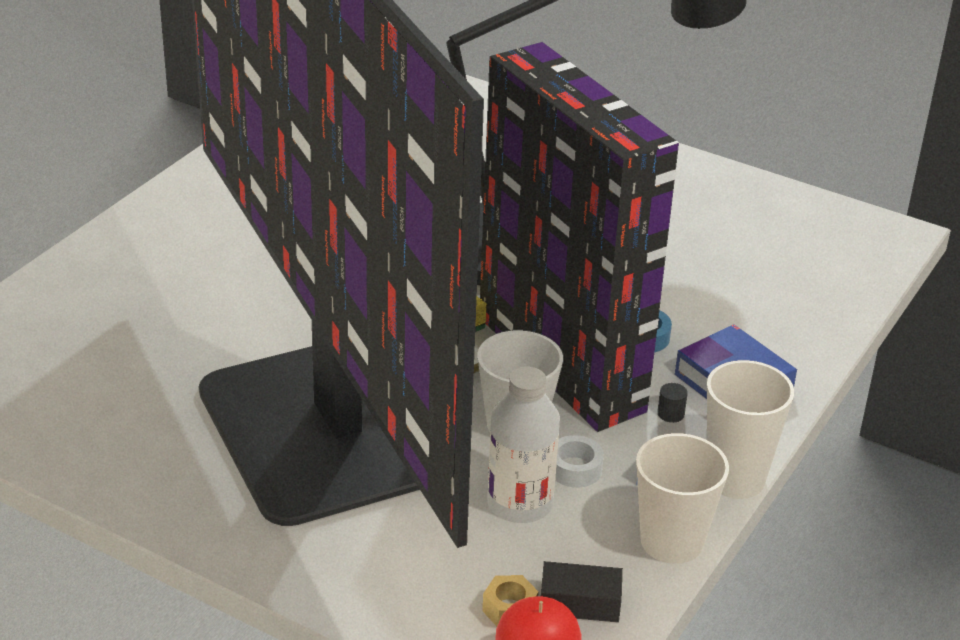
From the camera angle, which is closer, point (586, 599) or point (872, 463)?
point (586, 599)

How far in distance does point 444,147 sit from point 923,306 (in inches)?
72.21

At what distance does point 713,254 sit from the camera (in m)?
1.802

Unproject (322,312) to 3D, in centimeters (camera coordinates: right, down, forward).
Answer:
(-13.2, -0.6, 144.0)

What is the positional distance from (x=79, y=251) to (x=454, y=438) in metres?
0.703

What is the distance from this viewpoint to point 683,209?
73.61 inches

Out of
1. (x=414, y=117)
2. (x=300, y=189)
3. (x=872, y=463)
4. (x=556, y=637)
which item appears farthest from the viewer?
(x=872, y=463)

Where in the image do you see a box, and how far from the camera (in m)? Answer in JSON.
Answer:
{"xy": [576, 227], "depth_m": 1.486}

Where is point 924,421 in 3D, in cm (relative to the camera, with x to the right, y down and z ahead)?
(74.7, 17.1, 288.7)

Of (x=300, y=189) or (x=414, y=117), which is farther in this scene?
(x=300, y=189)

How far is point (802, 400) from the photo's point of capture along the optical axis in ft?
5.288

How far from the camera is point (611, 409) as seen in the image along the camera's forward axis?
1.557 m

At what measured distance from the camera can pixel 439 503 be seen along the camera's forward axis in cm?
127.2

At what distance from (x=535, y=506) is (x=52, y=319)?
0.536m

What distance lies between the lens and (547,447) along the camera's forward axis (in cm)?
142.4

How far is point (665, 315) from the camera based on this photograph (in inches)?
66.16

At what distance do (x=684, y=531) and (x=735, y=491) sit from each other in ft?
0.355

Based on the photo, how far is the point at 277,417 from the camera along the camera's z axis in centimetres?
155.2
